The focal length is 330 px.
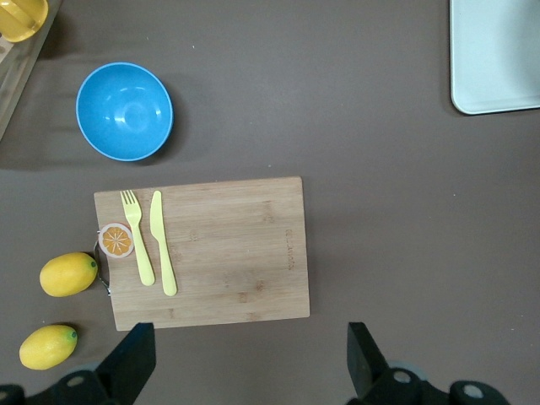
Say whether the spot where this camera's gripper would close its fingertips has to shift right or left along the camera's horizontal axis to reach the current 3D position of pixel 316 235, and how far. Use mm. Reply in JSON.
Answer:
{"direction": "right", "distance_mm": 83}

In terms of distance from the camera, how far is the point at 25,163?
20.37 inches

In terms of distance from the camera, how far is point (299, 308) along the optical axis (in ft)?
1.801

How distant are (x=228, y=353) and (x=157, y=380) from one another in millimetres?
138

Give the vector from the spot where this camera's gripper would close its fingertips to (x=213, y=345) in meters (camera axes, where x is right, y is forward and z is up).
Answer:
(-0.094, 0.407, -0.182)

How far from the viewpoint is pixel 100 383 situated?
10.5 cm

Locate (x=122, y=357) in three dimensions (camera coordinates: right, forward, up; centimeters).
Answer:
(-5.5, 11.9, -5.6)

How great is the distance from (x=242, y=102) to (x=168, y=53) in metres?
0.134

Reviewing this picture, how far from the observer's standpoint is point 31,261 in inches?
21.37

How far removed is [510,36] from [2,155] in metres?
0.810

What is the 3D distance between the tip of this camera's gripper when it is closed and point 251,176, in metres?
0.378

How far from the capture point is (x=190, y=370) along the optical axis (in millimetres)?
578

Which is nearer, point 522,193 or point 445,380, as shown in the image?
point 522,193

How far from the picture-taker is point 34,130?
509mm

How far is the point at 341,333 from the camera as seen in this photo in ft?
1.872

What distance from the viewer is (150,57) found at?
1.625 ft

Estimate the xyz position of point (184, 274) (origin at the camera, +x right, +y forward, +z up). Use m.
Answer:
(-0.145, 0.536, -0.112)

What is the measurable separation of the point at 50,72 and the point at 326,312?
0.586 meters

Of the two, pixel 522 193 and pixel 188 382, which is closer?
pixel 522 193

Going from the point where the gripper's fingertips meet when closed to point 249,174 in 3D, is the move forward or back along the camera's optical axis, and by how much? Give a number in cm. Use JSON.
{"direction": "forward", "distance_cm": 36.1}

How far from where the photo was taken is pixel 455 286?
22.06 inches

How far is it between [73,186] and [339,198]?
43.1 centimetres

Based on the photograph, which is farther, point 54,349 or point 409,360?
point 409,360

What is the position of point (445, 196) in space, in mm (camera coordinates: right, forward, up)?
(284, 535, 17)

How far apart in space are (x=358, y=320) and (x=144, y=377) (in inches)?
19.37
